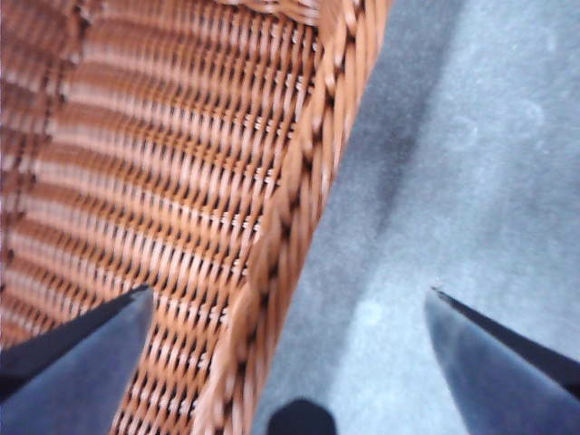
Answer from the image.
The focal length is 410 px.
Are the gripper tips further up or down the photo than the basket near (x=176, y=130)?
down
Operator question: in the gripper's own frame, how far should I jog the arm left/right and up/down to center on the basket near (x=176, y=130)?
left by 2.2 in, up by 1.6 in
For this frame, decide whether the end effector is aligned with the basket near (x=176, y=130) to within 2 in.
no
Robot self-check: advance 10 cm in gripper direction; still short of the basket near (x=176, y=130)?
no
